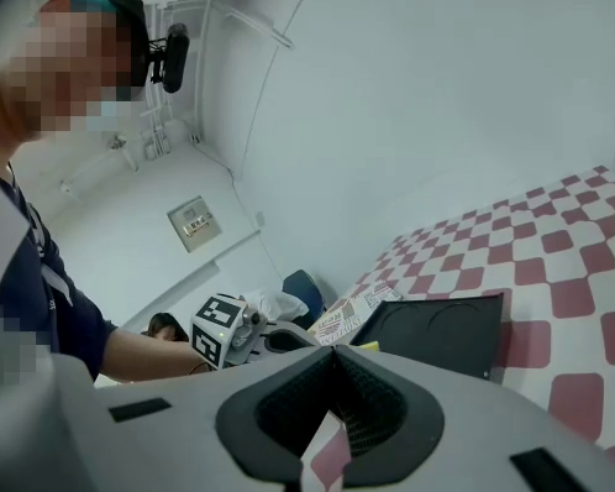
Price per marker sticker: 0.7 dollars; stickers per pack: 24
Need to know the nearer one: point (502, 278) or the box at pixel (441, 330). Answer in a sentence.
Checking point (502, 278) against the box at pixel (441, 330), the one with less depth is the box at pixel (441, 330).
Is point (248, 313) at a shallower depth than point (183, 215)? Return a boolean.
True
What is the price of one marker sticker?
One marker sticker costs 0.7 dollars.
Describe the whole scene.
The view looks past dark gripper fingers into a room with pale walls and pipes near the ceiling. A person in a dark top stands on the left, near a device with black and white square markers. On the right, a flat black tray-like object lies on a red and white checkered surface.
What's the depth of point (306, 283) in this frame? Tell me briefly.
Point (306, 283) sits 73.7 inches from the camera.
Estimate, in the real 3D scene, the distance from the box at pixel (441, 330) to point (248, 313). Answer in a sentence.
Measured point to point, the box at pixel (441, 330) and point (248, 313) are 11.5 inches apart.
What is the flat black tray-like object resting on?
It is resting on the red and white checkered surface.
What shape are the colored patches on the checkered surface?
Squares with rounded corners.
